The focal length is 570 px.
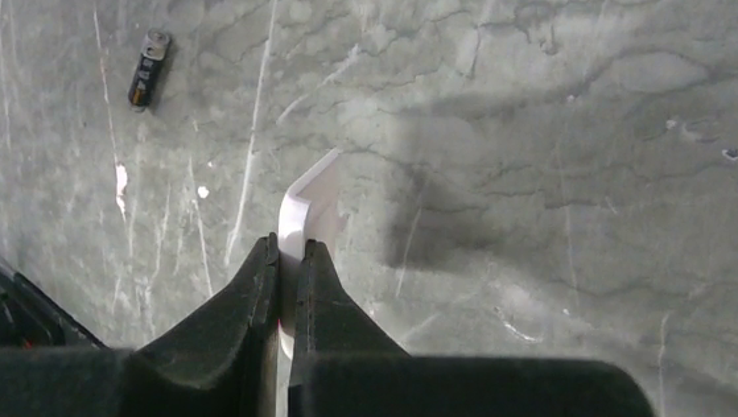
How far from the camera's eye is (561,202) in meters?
0.136

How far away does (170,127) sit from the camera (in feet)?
0.805

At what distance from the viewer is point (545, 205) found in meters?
0.139

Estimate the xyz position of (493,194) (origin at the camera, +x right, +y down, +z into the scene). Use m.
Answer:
(0.031, -0.004, 0.148)

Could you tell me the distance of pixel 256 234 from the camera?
0.222 meters

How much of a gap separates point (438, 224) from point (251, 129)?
8.4 cm

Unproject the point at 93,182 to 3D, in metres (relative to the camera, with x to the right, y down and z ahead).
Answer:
(-0.162, -0.015, 0.321)

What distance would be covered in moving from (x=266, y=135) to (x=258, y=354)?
0.136 m

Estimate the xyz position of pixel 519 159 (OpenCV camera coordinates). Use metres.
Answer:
(0.036, -0.012, 0.141)

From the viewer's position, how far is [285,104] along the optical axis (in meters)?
0.191

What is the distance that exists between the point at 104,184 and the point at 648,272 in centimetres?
27.9

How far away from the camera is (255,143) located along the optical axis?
208mm

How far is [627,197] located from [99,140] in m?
0.270

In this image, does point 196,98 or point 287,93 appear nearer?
point 287,93

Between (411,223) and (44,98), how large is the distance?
0.960ft

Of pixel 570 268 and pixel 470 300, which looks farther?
pixel 470 300

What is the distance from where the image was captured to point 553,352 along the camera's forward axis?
148mm

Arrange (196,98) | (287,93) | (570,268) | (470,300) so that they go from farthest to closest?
(196,98) > (287,93) > (470,300) > (570,268)

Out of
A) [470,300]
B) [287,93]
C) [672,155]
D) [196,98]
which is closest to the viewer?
[672,155]

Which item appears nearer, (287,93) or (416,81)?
(416,81)

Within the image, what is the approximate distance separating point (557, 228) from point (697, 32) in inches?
1.98

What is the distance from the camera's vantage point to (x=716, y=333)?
0.122m

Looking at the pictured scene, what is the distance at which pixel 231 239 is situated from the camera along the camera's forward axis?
0.235 metres
